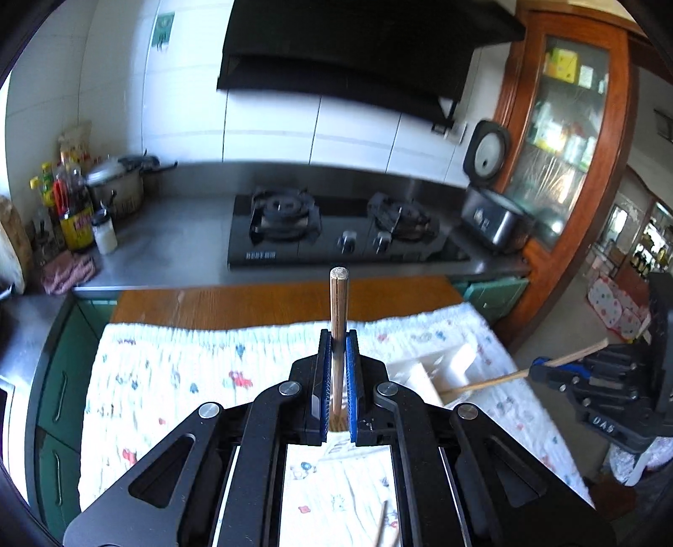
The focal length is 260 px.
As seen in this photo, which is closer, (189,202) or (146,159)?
(146,159)

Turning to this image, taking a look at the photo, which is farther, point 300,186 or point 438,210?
point 438,210

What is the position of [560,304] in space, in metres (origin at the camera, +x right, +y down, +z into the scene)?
(1.281, 0.189, 1.085)

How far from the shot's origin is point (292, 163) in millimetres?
882

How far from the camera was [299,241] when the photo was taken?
684 millimetres

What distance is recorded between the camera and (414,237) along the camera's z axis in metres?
0.84

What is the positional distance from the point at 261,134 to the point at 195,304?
654mm

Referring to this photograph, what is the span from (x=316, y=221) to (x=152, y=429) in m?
0.64

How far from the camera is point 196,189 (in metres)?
0.81

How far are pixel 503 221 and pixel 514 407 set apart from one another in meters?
0.69

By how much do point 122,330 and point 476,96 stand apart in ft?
4.80

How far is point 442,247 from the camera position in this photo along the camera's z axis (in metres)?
0.83

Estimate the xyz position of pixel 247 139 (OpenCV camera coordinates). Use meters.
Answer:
(-0.324, -0.469, 0.789)

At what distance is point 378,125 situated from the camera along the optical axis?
2.907 feet

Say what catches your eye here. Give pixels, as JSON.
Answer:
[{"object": "wooden chopstick", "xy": [338, 302]}]

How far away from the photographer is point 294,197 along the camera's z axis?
2.573 ft

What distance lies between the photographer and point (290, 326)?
0.43 m

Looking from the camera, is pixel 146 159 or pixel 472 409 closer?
pixel 472 409
